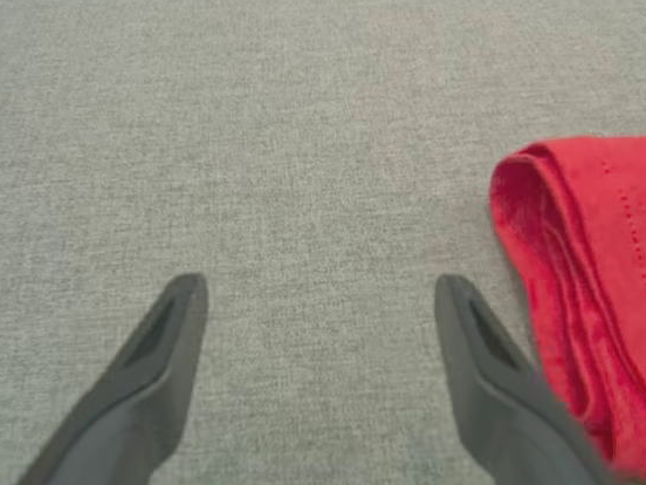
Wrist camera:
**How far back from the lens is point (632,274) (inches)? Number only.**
5.7

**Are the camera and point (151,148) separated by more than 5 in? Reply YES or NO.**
YES.

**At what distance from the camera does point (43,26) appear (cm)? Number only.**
27.5

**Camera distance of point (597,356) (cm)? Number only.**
13.7

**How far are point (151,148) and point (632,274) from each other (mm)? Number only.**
158

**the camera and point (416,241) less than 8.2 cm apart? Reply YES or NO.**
NO.

